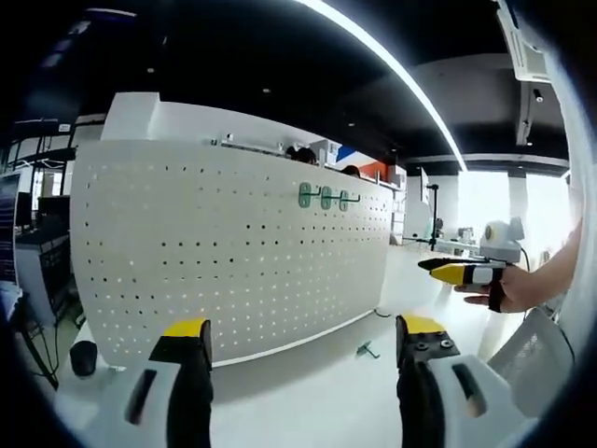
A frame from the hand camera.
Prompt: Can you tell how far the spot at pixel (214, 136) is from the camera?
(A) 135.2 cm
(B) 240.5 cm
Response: B

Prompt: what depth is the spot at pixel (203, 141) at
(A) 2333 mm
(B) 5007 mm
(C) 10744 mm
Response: A

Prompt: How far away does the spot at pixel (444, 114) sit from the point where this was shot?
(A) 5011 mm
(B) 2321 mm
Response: B

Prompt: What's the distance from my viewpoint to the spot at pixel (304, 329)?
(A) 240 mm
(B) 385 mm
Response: B

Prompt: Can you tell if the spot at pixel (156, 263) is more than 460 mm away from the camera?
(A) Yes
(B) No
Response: B

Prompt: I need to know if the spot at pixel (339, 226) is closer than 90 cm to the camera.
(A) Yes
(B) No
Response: A

